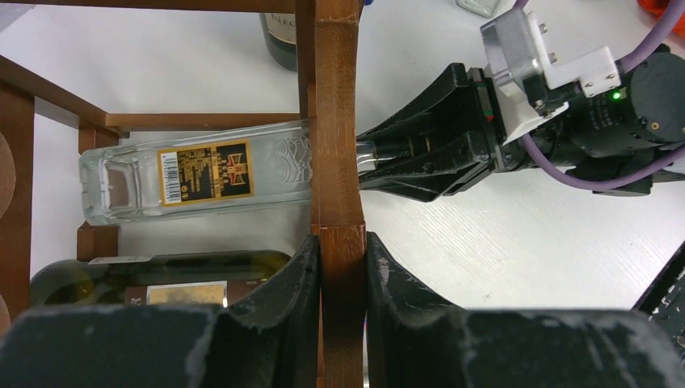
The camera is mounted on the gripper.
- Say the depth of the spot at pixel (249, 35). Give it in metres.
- 0.377 m
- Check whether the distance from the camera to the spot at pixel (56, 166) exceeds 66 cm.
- no
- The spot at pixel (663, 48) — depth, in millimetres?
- 219 mm
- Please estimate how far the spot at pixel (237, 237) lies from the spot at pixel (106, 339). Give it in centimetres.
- 34.2 cm
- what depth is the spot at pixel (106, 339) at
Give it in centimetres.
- 3.2 cm
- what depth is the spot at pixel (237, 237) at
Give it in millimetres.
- 361 mm
